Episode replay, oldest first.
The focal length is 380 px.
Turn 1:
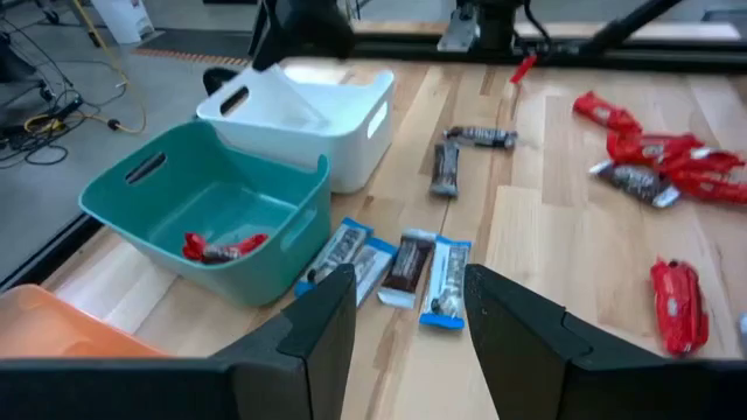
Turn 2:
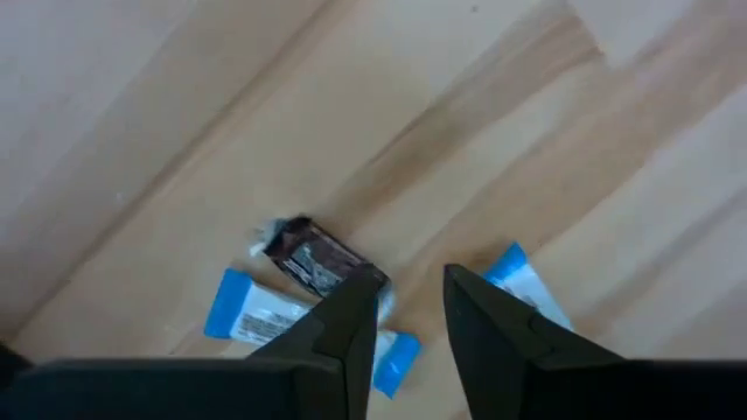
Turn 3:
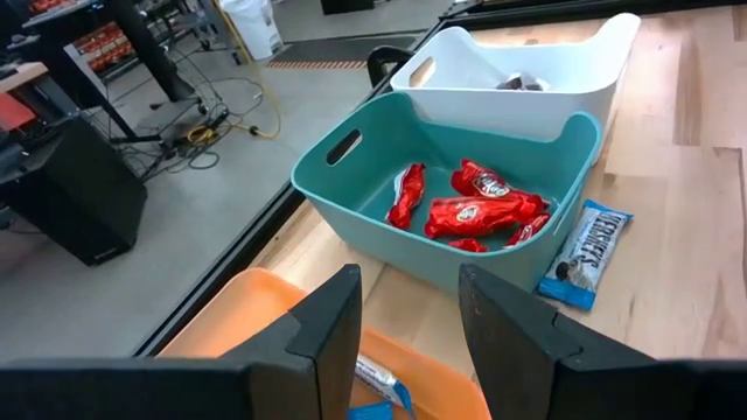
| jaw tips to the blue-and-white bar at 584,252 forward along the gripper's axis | 0.13m |
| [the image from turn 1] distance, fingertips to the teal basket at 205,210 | 0.36m |
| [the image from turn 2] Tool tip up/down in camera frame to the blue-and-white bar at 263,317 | down |
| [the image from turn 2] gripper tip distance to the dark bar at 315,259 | 0.06m |
